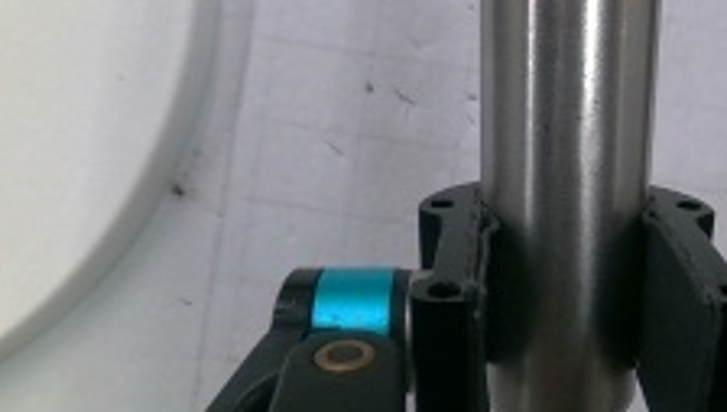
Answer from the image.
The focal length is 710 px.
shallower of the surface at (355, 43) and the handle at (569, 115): The handle at (569, 115).
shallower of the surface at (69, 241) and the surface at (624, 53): The surface at (624, 53).
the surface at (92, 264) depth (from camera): 17.6 centimetres.
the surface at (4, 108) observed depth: 17.7 centimetres.
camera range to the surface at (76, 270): 17.5 centimetres.
